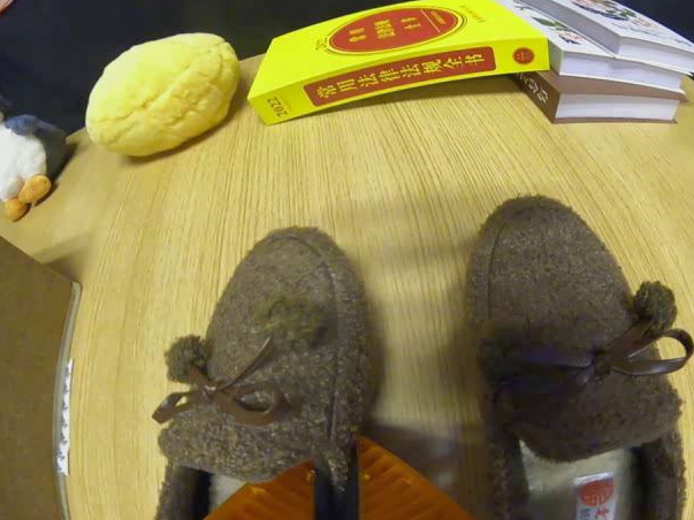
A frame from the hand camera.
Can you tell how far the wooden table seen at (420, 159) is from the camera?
0.258 m.
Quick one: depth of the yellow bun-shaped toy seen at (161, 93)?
0.280 m.
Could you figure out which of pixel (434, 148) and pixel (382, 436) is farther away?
Pixel (434, 148).
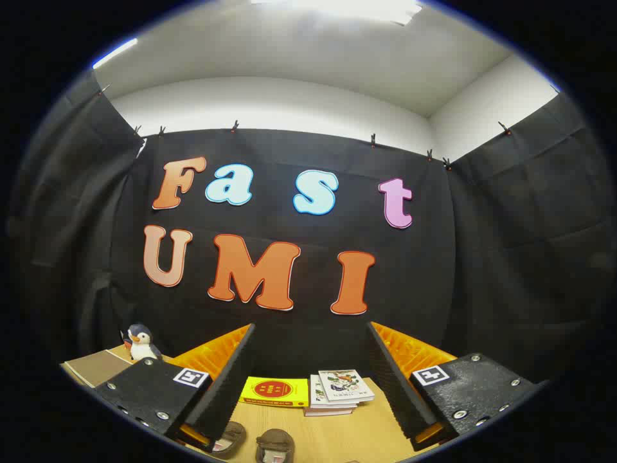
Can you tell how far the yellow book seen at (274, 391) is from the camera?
0.491 m.
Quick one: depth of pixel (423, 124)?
1.761 m.
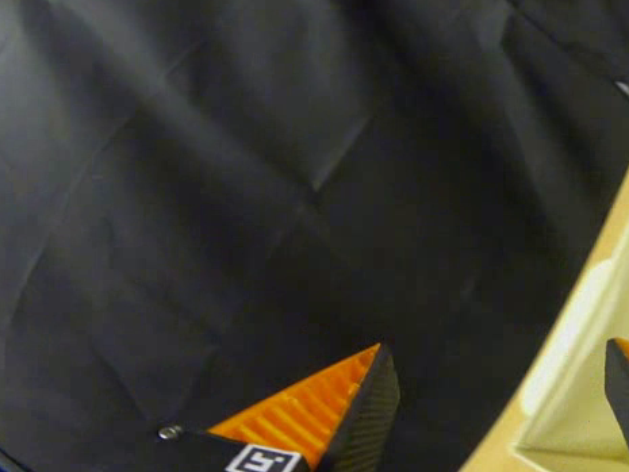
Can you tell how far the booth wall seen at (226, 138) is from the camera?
0.828 m.
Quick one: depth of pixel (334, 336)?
0.835 m.
